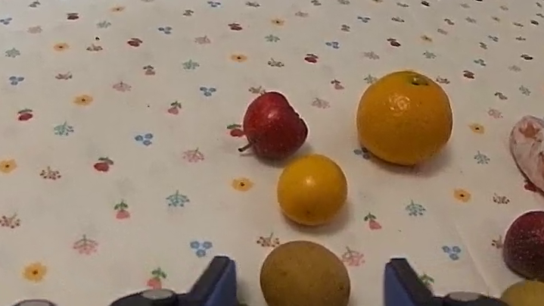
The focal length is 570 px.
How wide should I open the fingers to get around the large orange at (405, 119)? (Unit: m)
0.04 m
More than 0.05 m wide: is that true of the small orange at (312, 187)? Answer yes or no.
no
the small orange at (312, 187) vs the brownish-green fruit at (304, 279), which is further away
the small orange
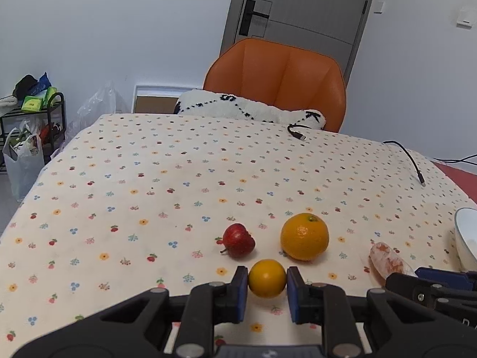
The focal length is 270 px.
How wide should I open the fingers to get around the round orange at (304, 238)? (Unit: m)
0.04 m
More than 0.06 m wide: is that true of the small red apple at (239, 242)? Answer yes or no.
no
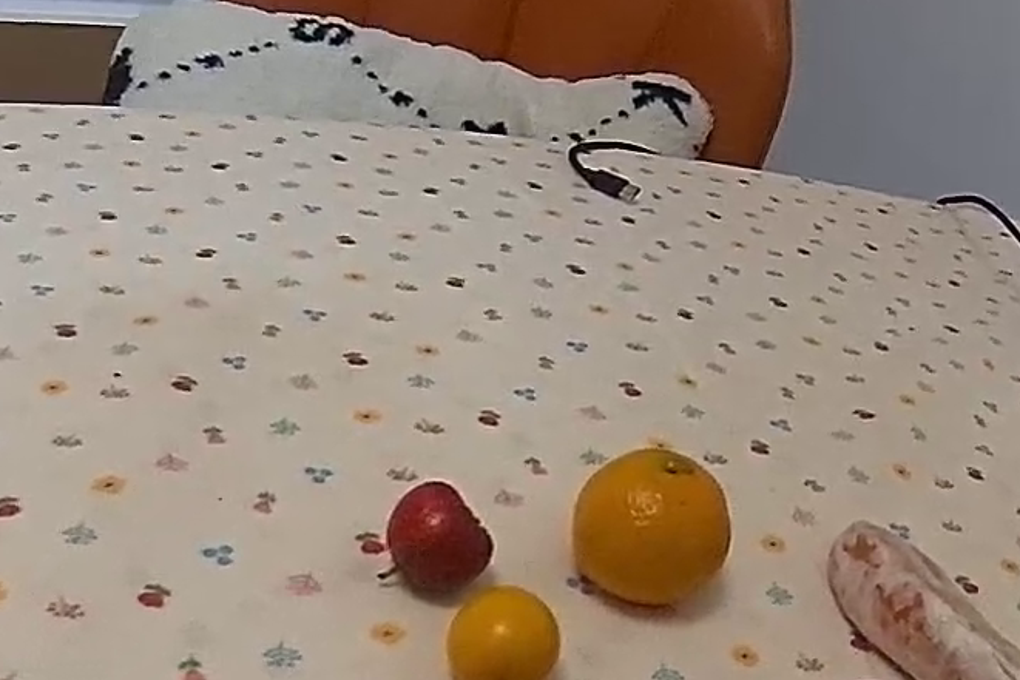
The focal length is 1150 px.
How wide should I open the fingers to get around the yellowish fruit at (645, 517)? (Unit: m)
0.04 m
